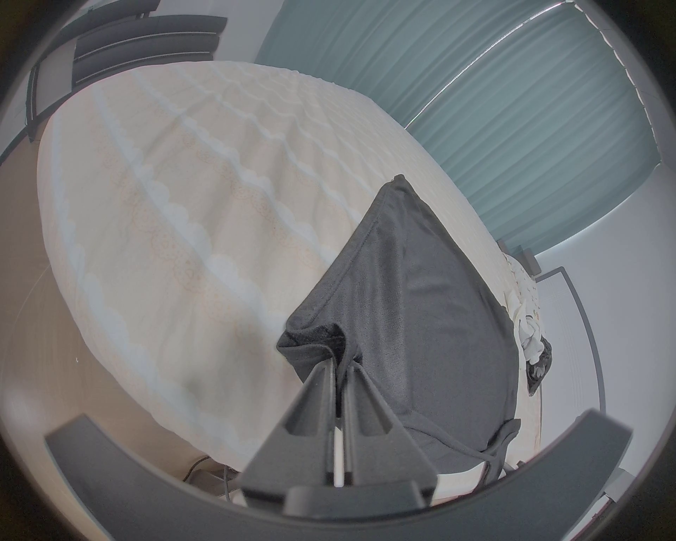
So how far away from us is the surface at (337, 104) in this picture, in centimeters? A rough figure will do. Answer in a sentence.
The distance between the lens and the surface at (337, 104) is 42 cm.
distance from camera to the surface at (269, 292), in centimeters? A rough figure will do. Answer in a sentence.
The scene depth at the surface at (269, 292) is 12 cm.
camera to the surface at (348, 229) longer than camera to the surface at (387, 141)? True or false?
False
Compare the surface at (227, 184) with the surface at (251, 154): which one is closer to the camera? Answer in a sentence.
Of the surface at (227, 184) and the surface at (251, 154), the camera is closer to the surface at (227, 184).
